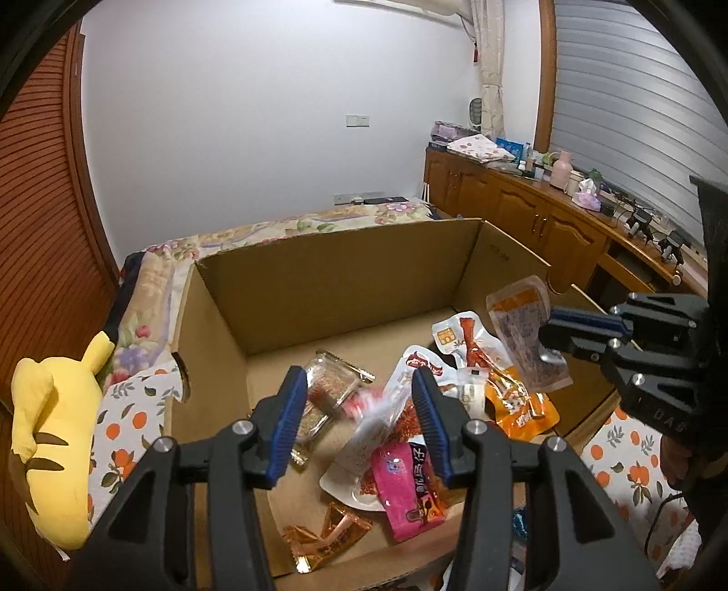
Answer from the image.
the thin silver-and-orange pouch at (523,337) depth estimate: 159 millimeters
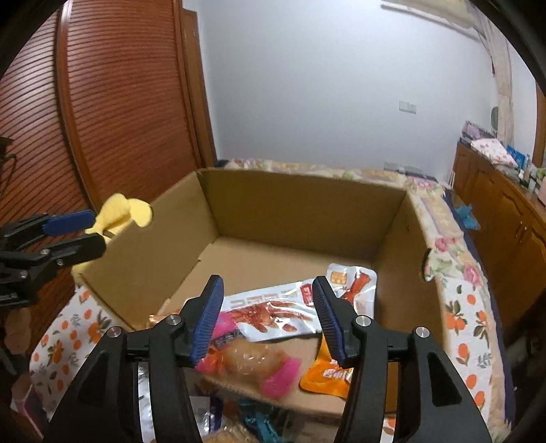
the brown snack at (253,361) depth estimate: 163 millimeters
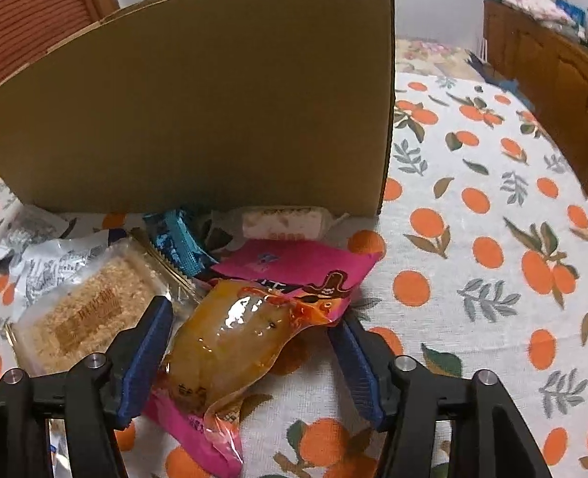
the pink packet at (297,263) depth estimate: 131 millimeters
